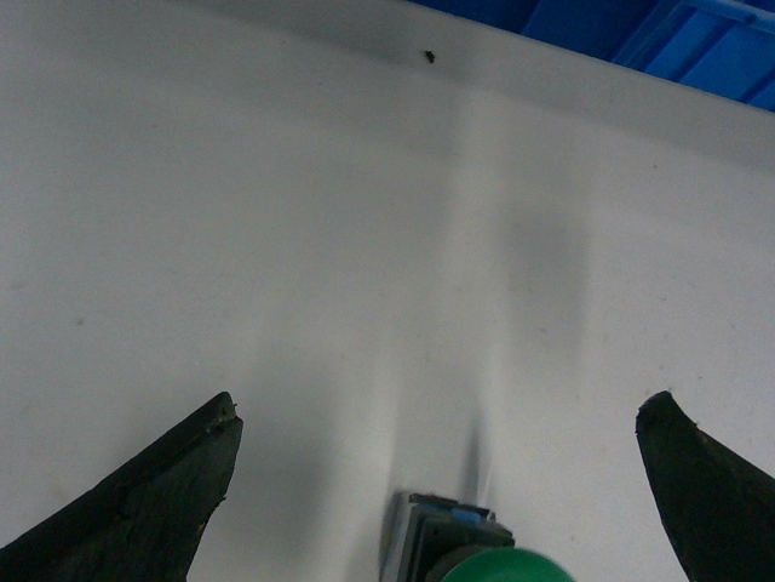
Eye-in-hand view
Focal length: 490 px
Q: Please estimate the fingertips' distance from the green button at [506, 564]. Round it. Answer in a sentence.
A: I estimate 3 cm.
